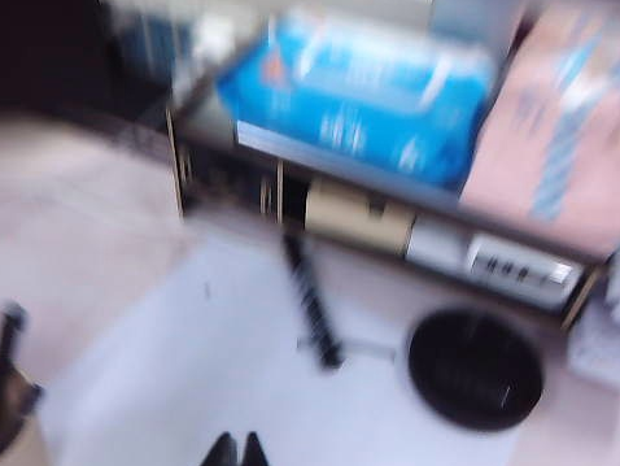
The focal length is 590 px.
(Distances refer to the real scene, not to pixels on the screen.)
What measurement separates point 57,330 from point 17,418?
0.459 feet

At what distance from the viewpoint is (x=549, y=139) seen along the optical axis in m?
0.401

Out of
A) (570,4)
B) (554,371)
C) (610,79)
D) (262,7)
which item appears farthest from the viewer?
(262,7)

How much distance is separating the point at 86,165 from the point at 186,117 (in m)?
0.184

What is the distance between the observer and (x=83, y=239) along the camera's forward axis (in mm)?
552

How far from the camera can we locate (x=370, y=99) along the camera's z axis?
445mm

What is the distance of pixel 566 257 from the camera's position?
0.418m

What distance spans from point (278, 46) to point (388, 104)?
0.388 ft

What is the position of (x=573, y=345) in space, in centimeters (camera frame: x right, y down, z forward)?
(19.0, 8.1, 43.5)

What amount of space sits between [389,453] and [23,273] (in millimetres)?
343

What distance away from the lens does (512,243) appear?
429 millimetres

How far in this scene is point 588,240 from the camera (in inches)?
15.60

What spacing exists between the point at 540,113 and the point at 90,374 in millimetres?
379

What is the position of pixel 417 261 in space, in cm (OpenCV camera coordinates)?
(9.0, 2.4, 50.0)

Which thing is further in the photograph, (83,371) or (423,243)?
(423,243)

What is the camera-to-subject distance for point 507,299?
18.75 inches

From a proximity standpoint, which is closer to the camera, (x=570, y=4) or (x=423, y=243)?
(x=570, y=4)

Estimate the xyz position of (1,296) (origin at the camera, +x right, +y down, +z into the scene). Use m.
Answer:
(-0.261, 0.054, 0.499)

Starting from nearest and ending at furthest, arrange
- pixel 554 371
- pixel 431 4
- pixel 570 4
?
pixel 570 4, pixel 554 371, pixel 431 4

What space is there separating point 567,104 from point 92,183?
452 millimetres

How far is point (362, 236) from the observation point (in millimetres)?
503

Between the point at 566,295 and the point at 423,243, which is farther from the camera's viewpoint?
the point at 423,243

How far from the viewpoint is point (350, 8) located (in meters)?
0.606
